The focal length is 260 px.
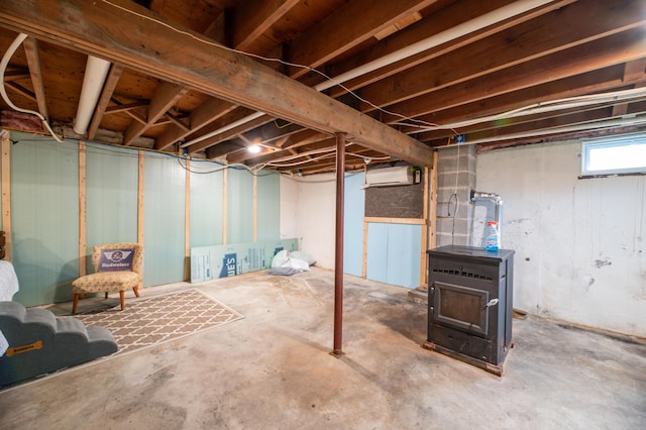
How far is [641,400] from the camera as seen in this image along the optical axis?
178 cm

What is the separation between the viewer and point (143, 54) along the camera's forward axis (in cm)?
129

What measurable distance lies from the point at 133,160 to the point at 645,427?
5.79 m

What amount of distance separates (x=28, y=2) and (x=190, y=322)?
2.76 m

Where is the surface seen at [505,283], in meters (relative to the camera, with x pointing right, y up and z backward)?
(1.54, -0.58, -2.22)

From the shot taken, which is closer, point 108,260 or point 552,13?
point 552,13

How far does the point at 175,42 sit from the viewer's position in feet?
4.55

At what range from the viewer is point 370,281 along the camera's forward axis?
4.83 m

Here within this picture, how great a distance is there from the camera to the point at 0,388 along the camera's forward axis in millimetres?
1833

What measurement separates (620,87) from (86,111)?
185 inches

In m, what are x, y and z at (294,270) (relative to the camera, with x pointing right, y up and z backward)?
(-0.57, -1.09, -5.23)

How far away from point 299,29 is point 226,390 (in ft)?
8.20

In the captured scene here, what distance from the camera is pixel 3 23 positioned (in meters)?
1.05

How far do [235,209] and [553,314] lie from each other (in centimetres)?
510

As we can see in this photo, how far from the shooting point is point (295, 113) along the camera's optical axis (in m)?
1.94

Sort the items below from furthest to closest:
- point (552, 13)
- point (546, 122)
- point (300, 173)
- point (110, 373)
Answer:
point (300, 173)
point (546, 122)
point (110, 373)
point (552, 13)

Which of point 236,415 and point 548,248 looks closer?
point 236,415

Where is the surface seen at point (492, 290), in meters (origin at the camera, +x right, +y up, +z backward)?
(1.35, -0.60, -2.10)

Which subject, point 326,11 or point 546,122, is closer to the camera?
point 326,11

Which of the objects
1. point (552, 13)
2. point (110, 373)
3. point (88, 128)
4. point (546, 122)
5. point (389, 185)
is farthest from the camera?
point (389, 185)

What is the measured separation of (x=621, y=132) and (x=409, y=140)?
2.09 m

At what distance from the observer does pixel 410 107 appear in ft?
8.60

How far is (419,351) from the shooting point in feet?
7.81
